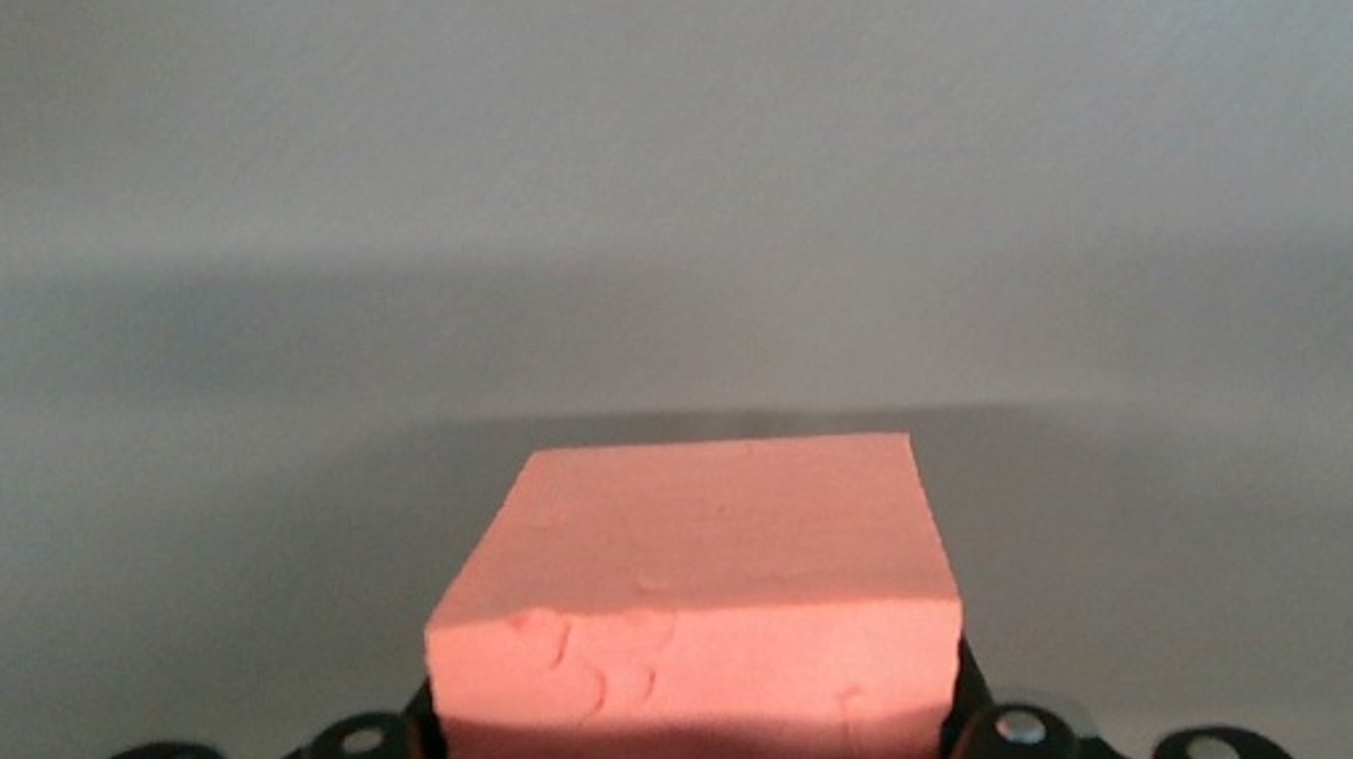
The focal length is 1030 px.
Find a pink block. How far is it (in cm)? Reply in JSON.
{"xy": [693, 640], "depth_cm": 11.5}
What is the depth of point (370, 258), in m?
0.231
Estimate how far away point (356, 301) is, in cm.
23.3
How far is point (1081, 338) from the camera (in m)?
0.228
